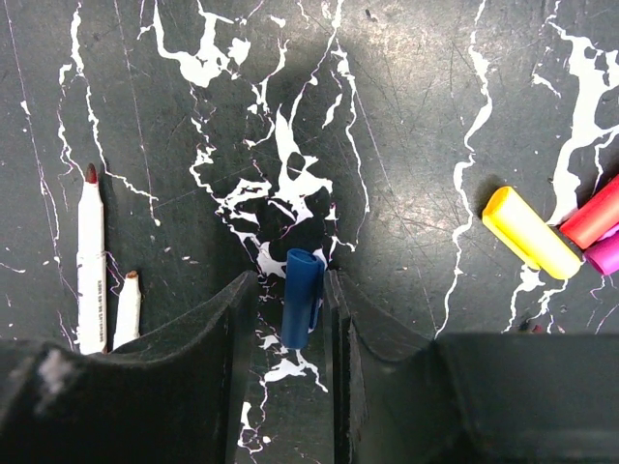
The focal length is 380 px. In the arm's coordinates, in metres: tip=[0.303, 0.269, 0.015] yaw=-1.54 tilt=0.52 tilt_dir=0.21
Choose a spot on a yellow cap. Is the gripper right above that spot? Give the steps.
Yellow cap: pixel (508, 217)
Spot straight below the gripper: (289, 278)
Error right in the picture ~ 0.076 m
Error up in the picture ~ 0.030 m
Picture right, in the arm's axes = (cos(yaw), sin(yaw)) = (cos(-1.54), sin(-1.54)) = (0.031, -1.000)
Picture up, in the arm's axes = (-sin(yaw), cos(yaw)) = (1.000, 0.031)
Move = error right * picture right + error up * picture up = 0.076 * (0.031, -1.000) + 0.030 * (1.000, 0.031) = (0.032, -0.075) m
Target = tip + move = (0.303, 0.269) + (0.032, -0.075) = (0.335, 0.194) m
Length of the move = sqrt(0.032**2 + (-0.075)**2) = 0.082 m
Lined up (within 0.02 m)? 0.082 >= 0.02, so no
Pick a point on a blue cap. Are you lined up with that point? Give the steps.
Blue cap: pixel (304, 268)
Spot straight below the gripper: (289, 278)
Error right in the picture ~ 0.006 m
Error up in the picture ~ 0.008 m
Picture right, in the arm's axes = (cos(yaw), sin(yaw)) = (cos(-1.54), sin(-1.54)) = (0.031, -1.000)
Picture up, in the arm's axes = (-sin(yaw), cos(yaw)) = (1.000, 0.031)
Move = error right * picture right + error up * picture up = 0.006 * (0.031, -1.000) + 0.008 * (1.000, 0.031) = (0.008, -0.006) m
Target = tip + move = (0.303, 0.269) + (0.008, -0.006) = (0.311, 0.263) m
Length of the move = sqrt(0.008**2 + (-0.006)**2) = 0.010 m
Lined up (within 0.02 m)? 0.010 < 0.02, so yes
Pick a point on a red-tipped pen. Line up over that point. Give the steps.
Red-tipped pen: pixel (91, 171)
Spot straight below the gripper: (289, 278)
Error right in the picture ~ -0.071 m
Error up in the picture ~ 0.041 m
Picture right, in the arm's axes = (cos(yaw), sin(yaw)) = (cos(-1.54), sin(-1.54)) = (0.031, -1.000)
Picture up, in the arm's axes = (-sin(yaw), cos(yaw)) = (1.000, 0.031)
Move = error right * picture right + error up * picture up = -0.071 * (0.031, -1.000) + 0.041 * (1.000, 0.031) = (0.039, 0.072) m
Target = tip + move = (0.303, 0.269) + (0.039, 0.072) = (0.342, 0.341) m
Length of the move = sqrt(0.039**2 + 0.072**2) = 0.082 m
Lined up before the move (within 0.02 m)? 0.082 >= 0.02, so no
